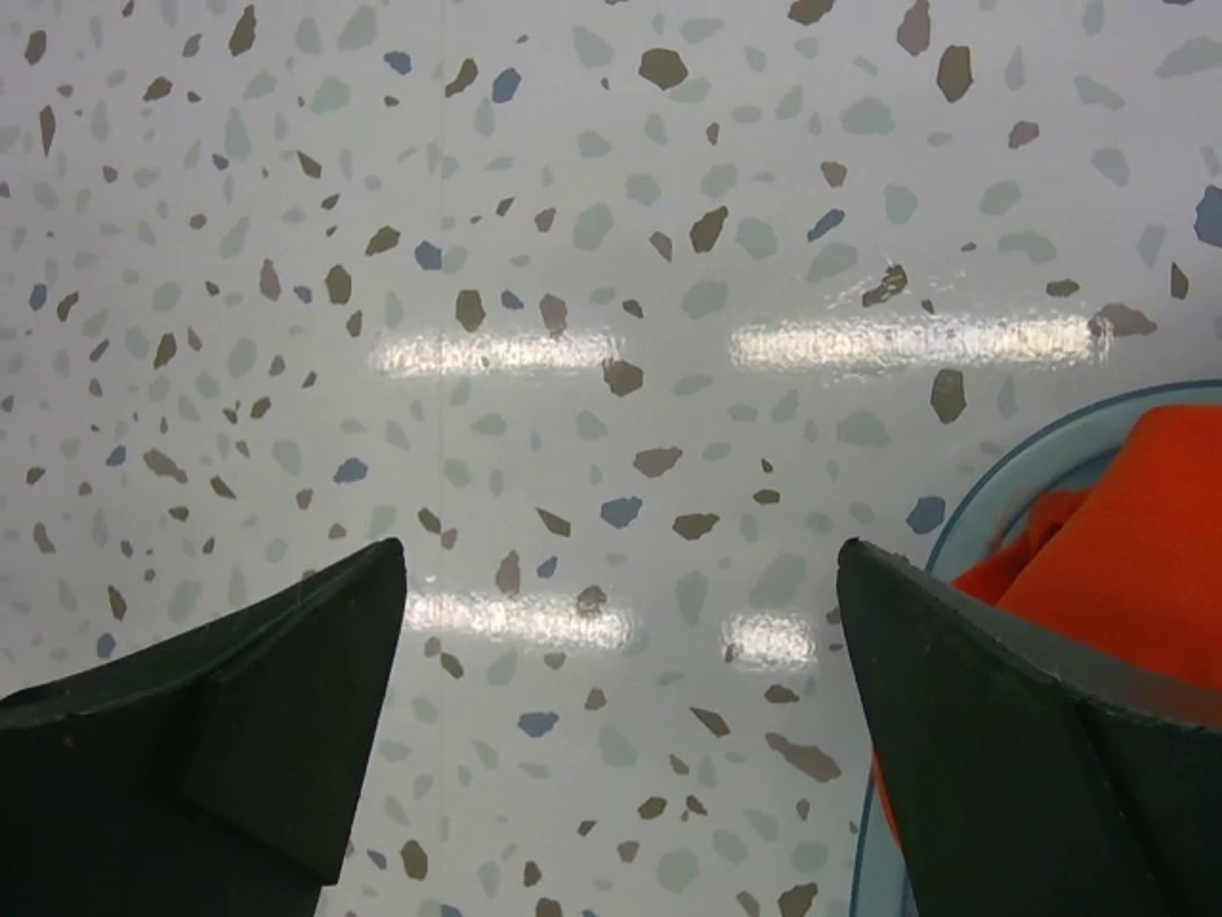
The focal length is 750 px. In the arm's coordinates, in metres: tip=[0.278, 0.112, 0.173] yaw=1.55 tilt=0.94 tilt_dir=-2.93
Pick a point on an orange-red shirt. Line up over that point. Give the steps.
Orange-red shirt: pixel (1137, 535)
Where the gripper would land: (745, 524)
Gap right in the image: about 0.107 m
Gap up in the image: about 0.003 m
Image right, in the arm's axes = (cos(yaw), sin(yaw)) = (cos(1.55), sin(1.55)) = (0.021, 1.000)
Image up, in the arm's axes = (-sin(yaw), cos(yaw)) = (-1.000, 0.021)
Move = gap right * image right + gap up * image up = 0.107 * (0.021, 1.000) + 0.003 * (-1.000, 0.021) = (-0.001, 0.107) m
Target = tip + move = (0.278, 0.112) + (-0.001, 0.107) = (0.277, 0.219) m
Distance to move = sqrt((-0.001)^2 + 0.107^2) = 0.107 m
Lined up before moving (within 0.02 m)? 0.107 >= 0.02, so no
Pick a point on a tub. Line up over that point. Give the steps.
Tub: pixel (970, 518)
Where the gripper would land: (745, 524)
Gap right in the image: about 0.076 m
Gap up in the image: about 0.006 m
Image right, in the arm's axes = (cos(yaw), sin(yaw)) = (cos(1.55), sin(1.55)) = (0.021, 1.000)
Image up, in the arm's axes = (-sin(yaw), cos(yaw)) = (-1.000, 0.021)
Move = gap right * image right + gap up * image up = 0.076 * (0.021, 1.000) + 0.006 * (-1.000, 0.021) = (-0.004, 0.076) m
Target = tip + move = (0.278, 0.112) + (-0.004, 0.076) = (0.274, 0.188) m
Distance to move = sqrt((-0.004)^2 + 0.076^2) = 0.076 m
Lined up before moving (within 0.02 m)? 0.076 >= 0.02, so no
